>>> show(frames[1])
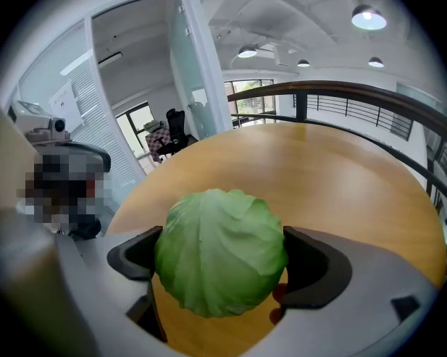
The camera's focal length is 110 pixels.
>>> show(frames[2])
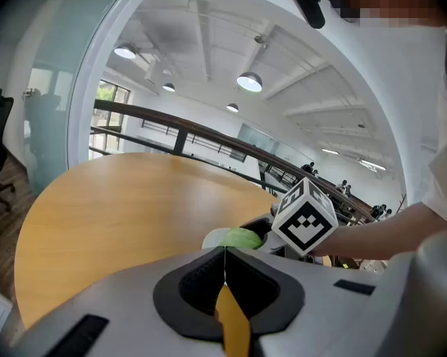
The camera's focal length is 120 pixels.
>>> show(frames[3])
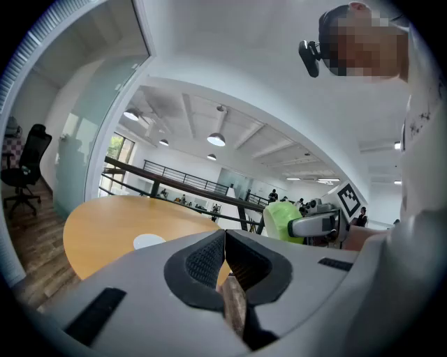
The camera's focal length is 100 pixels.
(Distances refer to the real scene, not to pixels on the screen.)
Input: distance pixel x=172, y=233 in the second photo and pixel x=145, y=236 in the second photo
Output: about 0.06 metres
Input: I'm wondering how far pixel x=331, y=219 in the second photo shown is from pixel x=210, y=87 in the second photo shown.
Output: about 7.22 metres
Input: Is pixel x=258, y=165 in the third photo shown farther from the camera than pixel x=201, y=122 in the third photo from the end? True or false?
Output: true
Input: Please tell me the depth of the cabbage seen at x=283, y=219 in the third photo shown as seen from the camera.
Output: about 0.15 metres
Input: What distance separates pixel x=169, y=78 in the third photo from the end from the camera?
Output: about 2.46 metres
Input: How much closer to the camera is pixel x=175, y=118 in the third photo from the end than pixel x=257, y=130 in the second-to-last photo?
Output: 4.32 metres
